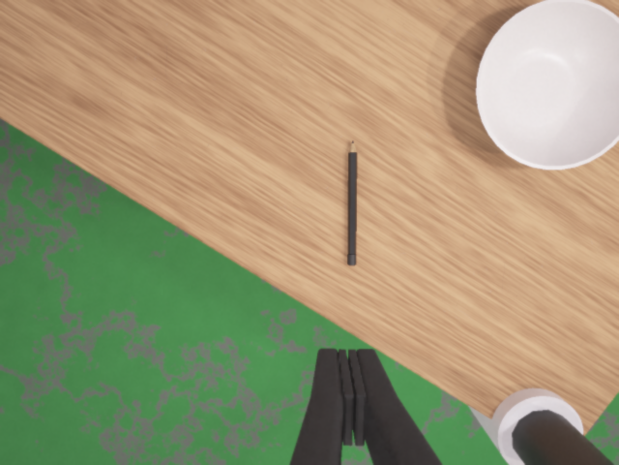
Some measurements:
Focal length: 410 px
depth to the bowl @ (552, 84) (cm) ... 40.2
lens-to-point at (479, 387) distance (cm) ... 44.5
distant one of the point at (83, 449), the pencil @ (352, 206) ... point at (83, 449)
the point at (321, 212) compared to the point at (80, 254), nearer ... point at (321, 212)
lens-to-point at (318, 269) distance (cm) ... 43.2
